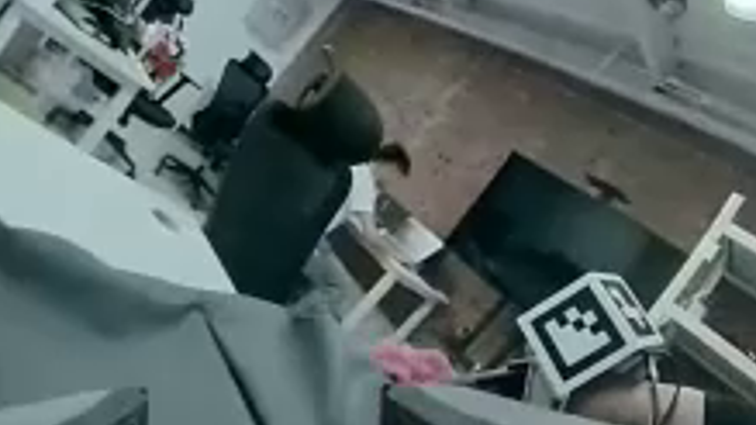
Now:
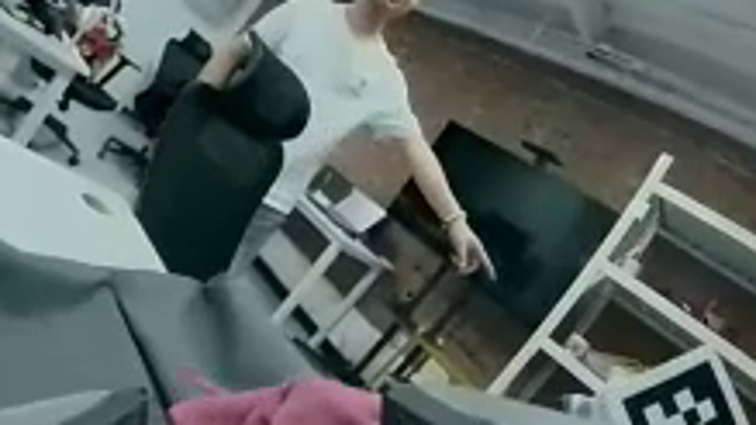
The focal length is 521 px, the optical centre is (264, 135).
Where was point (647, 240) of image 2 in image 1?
[713, 282]
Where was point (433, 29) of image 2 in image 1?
[496, 58]
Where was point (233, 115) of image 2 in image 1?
[305, 136]
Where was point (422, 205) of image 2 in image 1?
[481, 238]
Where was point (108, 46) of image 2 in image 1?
[170, 64]
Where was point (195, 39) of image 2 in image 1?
[255, 60]
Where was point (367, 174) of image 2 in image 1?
[425, 204]
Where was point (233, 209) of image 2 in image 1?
[299, 233]
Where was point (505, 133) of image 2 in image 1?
[570, 166]
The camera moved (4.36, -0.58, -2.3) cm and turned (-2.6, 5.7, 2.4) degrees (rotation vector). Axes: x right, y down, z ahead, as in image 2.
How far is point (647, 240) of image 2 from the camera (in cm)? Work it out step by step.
In image 1: (713, 282)
Lens distortion: too large to triangulate
Depth by eye ≈ 242.8 cm
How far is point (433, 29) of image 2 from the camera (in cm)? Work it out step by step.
In image 1: (496, 58)
Lens distortion: too large to triangulate
Depth by eye ≈ 420.5 cm
